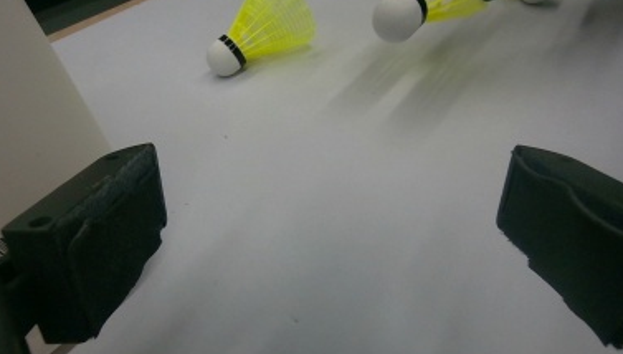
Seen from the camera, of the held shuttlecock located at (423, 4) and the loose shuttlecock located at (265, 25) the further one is the loose shuttlecock.
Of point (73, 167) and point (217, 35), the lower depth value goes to point (73, 167).
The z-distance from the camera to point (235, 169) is 198 mm.
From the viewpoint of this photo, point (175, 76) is 284 mm away.
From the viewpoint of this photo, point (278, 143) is 211 mm away.
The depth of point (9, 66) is 102 mm.
